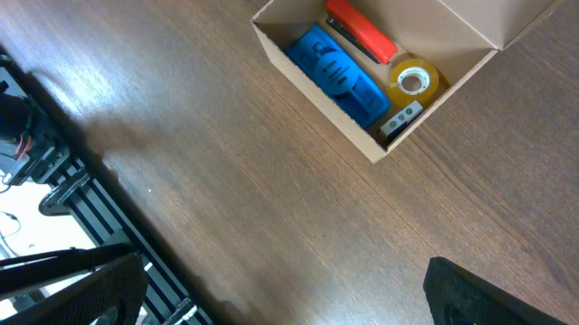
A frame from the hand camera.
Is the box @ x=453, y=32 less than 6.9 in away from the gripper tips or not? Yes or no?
No
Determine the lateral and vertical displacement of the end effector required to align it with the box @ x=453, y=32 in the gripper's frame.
Right: 6.3 in; up: 2.7 in
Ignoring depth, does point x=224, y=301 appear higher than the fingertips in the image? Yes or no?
No
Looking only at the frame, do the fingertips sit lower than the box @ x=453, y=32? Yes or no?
Yes
